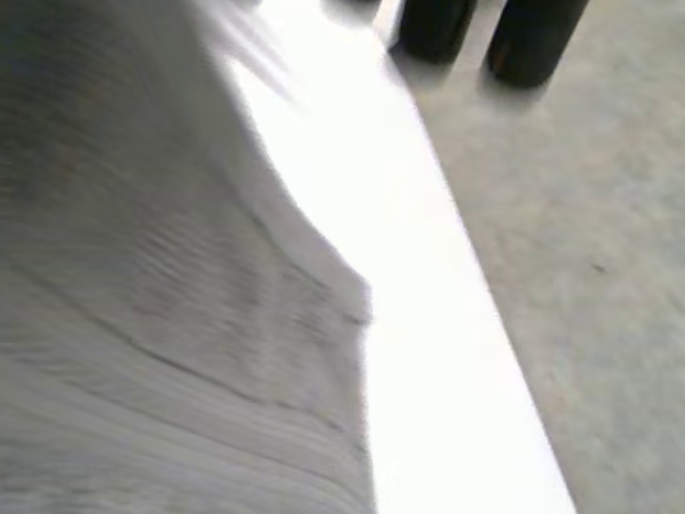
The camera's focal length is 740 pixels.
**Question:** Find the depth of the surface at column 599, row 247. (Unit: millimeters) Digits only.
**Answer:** 722

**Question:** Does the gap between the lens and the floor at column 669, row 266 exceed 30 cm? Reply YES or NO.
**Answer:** YES

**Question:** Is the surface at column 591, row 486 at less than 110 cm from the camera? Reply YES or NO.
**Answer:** YES

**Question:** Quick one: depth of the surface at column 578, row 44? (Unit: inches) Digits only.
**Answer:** 31.8

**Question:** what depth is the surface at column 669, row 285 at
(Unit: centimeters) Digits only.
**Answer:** 68.3

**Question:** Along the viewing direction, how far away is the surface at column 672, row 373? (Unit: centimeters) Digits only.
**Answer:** 65.8

